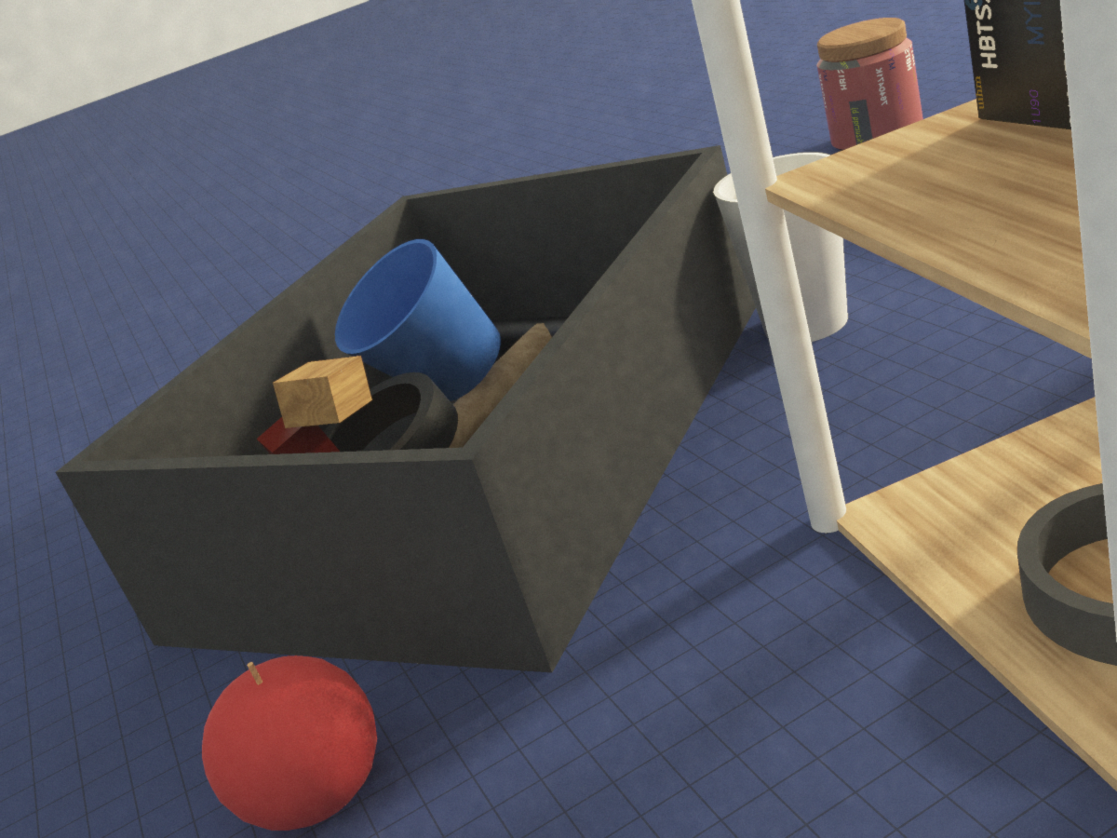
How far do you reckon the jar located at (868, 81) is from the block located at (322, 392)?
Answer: Roughly 60.8 cm
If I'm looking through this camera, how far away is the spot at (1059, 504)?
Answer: Roughly 50.4 cm
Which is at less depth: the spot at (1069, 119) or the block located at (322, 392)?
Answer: The spot at (1069, 119)
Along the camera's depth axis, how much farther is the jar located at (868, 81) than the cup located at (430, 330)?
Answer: Roughly 28.0 cm
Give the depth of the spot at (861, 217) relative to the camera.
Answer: Roughly 44.3 cm
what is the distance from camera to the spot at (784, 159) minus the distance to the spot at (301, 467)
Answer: Roughly 23.0 cm
